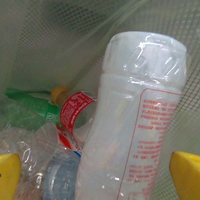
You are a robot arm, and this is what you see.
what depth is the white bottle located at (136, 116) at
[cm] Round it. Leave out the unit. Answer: 8
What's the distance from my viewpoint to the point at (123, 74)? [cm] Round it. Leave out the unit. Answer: 9
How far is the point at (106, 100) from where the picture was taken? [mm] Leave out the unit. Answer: 91
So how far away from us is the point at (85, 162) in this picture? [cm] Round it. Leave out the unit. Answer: 9
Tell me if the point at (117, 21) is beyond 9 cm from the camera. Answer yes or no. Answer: yes
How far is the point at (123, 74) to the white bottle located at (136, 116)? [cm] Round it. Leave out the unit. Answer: 2
